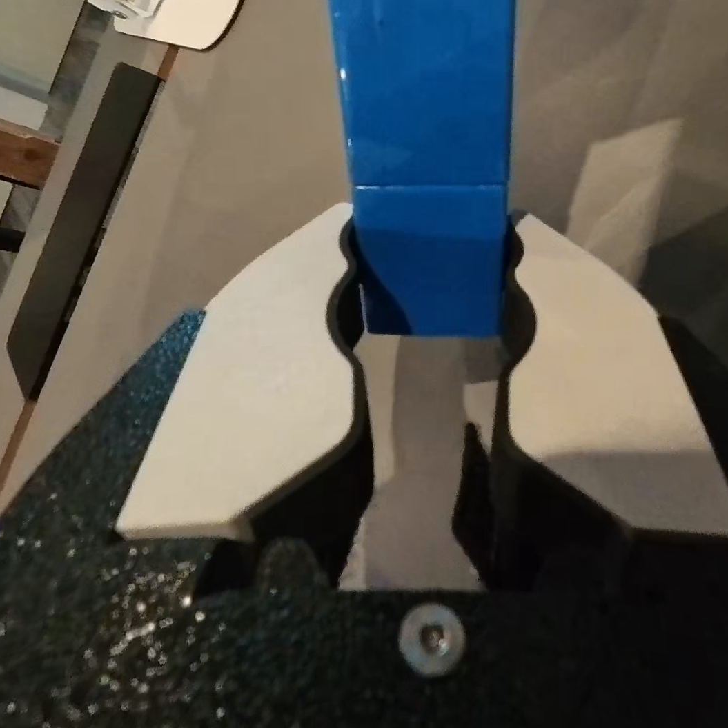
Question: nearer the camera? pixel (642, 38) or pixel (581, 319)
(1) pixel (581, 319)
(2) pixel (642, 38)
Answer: (1)

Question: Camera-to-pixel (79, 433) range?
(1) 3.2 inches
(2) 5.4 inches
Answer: (1)

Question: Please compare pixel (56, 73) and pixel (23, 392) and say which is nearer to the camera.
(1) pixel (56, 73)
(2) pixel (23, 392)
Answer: (2)

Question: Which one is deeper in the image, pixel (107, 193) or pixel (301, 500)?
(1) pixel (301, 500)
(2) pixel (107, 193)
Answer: (2)

